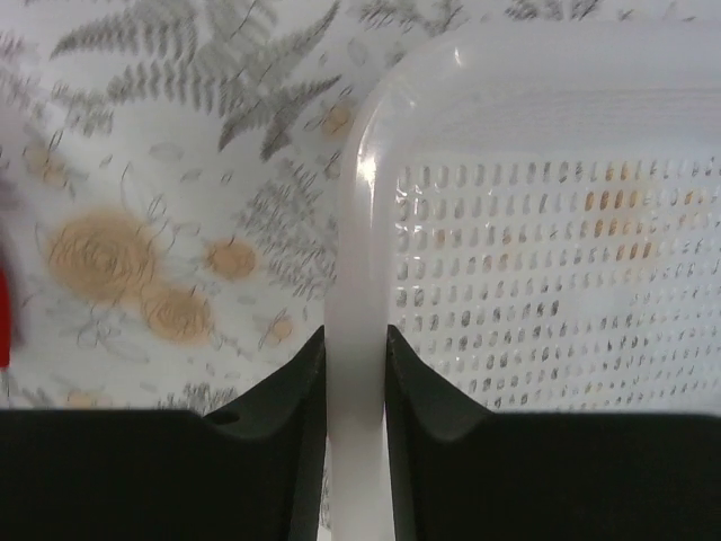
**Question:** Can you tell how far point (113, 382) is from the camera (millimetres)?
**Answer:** 220 mm.

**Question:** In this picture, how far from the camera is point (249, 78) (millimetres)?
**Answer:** 182 mm.

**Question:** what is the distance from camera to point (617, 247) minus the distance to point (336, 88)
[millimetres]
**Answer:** 61 mm.

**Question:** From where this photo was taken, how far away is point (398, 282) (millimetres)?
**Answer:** 228 mm.

